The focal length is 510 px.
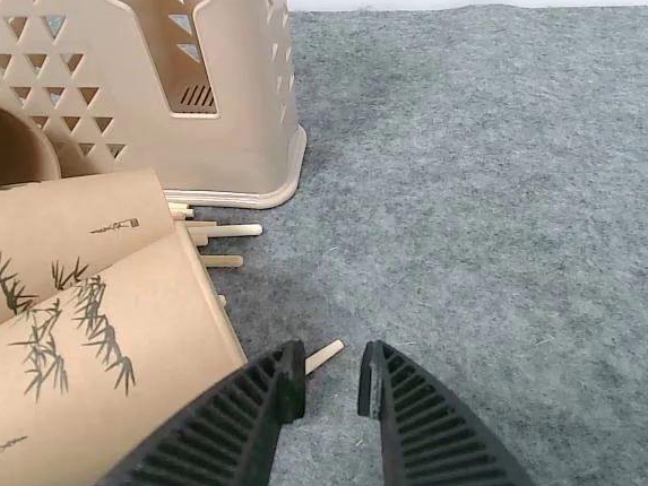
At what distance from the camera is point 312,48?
38.1 cm

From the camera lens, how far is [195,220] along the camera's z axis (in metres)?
0.27

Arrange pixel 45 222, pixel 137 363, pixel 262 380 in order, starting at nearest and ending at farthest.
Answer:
pixel 262 380, pixel 137 363, pixel 45 222

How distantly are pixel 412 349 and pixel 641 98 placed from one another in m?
0.23

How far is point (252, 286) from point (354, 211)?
0.220 ft

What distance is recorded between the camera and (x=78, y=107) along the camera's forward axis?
9.42 inches

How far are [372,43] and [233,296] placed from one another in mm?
238

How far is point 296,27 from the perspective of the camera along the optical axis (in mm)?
406

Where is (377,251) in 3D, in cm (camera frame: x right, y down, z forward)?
(2.6, 0.4, 24.7)

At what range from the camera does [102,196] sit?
186 mm

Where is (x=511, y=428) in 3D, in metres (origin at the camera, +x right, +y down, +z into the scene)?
(0.070, 0.069, 0.186)

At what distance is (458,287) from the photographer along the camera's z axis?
0.23 metres

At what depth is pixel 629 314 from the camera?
0.21m

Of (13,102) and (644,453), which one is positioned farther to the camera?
(13,102)

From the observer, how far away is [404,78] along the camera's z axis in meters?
0.35

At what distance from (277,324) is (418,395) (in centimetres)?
12.5

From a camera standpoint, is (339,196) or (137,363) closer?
(137,363)

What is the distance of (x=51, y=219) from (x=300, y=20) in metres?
0.30

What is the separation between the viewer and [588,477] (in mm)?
173

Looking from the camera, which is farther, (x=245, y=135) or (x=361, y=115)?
(x=361, y=115)

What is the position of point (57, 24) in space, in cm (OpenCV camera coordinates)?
(-10.7, -8.8, 21.1)

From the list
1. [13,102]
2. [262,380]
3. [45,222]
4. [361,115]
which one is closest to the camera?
[262,380]

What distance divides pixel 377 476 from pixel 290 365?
8.7 centimetres
